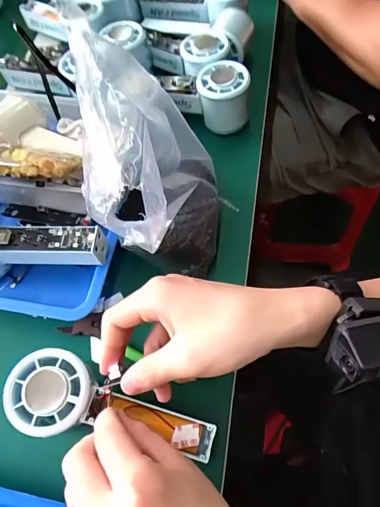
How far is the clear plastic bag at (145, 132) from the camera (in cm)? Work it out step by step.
Opposite edges: (74, 20), (204, 277)
Real size ~ 23.1 cm
Size in pixels = sqrt((204 - 74)**2 + (277 - 20)**2) = 288 px
Focal length ~ 370 px
Distance from the camera = focal length * real size / size in pixels = 370 * 23.1 / 288 = 29.7 cm
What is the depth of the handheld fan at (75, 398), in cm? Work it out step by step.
Opposite edges: (2, 394), (216, 427)
Real size ~ 15.9 cm
Size in pixels = sqrt((216 - 2)**2 + (427 - 394)**2) = 217 px
Distance from the camera = focal length * real size / size in pixels = 370 * 15.9 / 217 = 27.1 cm
